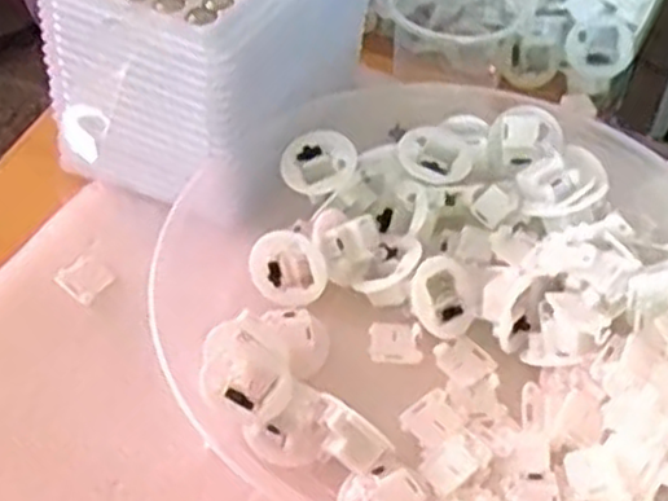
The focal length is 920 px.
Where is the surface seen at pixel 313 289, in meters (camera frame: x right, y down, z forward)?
(-0.008, 0.016, 0.380)

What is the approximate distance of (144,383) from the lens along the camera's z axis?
1.178ft

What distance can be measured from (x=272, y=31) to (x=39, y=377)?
0.550 ft

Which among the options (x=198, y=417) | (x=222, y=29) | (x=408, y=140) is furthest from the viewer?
(x=408, y=140)

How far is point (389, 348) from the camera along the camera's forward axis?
370 mm

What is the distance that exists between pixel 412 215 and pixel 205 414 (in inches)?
5.11

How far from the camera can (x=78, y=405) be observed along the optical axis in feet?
1.139

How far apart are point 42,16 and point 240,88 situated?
3.75 inches

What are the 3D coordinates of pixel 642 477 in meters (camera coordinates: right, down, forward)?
(0.109, 0.080, 0.323)

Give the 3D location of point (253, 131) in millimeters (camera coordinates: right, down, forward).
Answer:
(-34, -50, 390)

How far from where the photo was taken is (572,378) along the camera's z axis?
349 millimetres

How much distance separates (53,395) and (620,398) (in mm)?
211

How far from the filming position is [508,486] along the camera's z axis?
0.320 metres

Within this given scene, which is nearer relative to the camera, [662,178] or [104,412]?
[104,412]

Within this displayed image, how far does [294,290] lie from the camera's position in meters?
0.384

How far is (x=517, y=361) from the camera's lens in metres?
0.365

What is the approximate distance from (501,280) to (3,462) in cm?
19.8

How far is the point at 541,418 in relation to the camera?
13.56 inches

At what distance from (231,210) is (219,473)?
0.115 meters

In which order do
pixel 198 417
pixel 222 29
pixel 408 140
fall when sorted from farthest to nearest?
pixel 408 140 → pixel 222 29 → pixel 198 417

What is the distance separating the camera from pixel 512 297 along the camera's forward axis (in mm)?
360

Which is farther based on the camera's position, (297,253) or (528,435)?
(297,253)

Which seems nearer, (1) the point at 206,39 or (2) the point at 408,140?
(1) the point at 206,39
